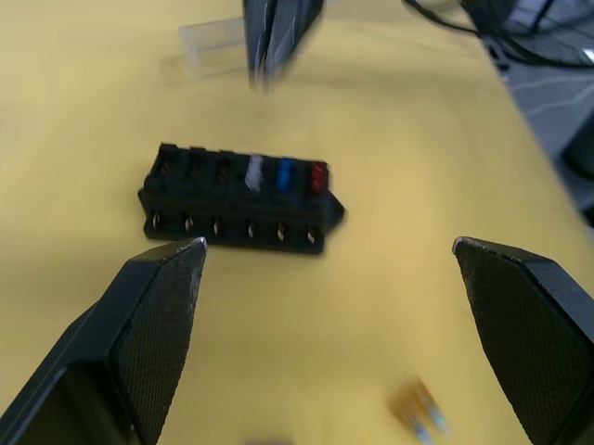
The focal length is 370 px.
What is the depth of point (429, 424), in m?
0.14
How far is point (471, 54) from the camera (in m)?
0.32
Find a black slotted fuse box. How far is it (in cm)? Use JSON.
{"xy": [244, 200], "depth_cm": 17.2}
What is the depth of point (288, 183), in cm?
17.7
